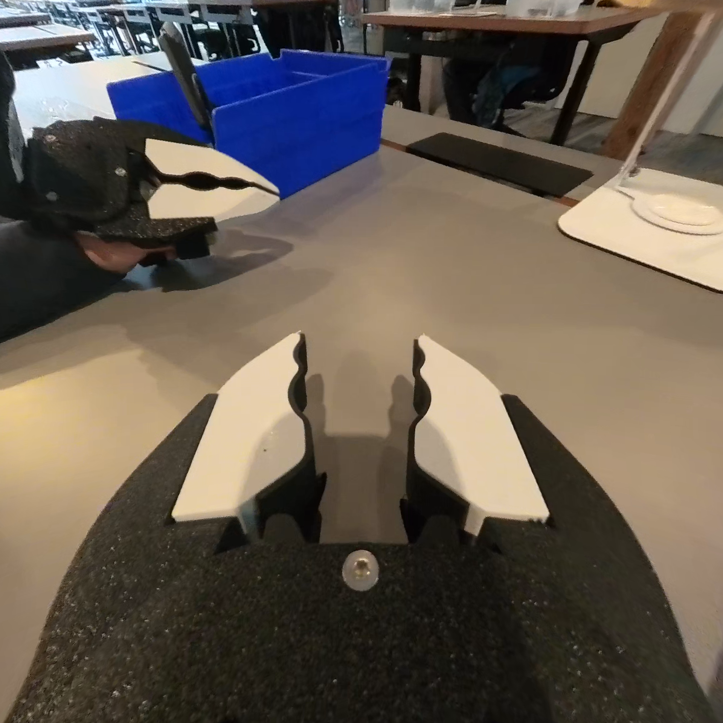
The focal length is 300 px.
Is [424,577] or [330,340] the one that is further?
[330,340]

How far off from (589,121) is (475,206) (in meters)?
3.670

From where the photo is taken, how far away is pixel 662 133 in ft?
8.076

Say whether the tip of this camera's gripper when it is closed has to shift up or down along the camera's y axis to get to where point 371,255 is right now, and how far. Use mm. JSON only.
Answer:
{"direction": "up", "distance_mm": 95}

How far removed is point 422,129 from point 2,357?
2.079 feet

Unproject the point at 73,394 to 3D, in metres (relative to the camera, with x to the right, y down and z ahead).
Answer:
(-0.196, 0.022, 0.207)

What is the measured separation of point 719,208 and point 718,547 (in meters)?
0.372

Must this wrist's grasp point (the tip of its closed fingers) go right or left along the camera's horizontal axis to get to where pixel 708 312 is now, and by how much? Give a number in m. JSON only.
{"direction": "right", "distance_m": 0.272}

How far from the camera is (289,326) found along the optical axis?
0.795ft

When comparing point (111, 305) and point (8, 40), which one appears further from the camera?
point (8, 40)

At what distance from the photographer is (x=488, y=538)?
2.38 inches

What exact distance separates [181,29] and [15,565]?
5.455 m

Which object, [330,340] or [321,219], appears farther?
[321,219]

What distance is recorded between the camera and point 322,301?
259mm

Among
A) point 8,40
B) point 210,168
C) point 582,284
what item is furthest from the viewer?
point 8,40

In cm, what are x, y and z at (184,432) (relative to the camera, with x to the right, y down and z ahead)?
(-4.5, 1.8, 7.8)

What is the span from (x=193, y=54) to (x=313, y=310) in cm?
542.9

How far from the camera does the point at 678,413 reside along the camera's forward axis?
184 mm

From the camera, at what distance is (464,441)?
0.076m

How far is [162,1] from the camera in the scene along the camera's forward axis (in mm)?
3171

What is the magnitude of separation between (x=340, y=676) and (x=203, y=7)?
4356 mm

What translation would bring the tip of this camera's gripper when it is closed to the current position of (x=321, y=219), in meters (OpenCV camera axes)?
(-0.045, -0.152, 0.204)

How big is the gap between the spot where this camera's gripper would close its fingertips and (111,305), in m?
0.252

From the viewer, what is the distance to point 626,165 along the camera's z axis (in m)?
0.343

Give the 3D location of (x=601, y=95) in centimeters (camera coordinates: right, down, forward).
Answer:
(215.6, -239.3, 272.5)

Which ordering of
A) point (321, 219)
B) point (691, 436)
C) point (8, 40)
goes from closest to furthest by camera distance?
point (691, 436)
point (321, 219)
point (8, 40)

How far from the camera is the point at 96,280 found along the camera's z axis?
0.851ft
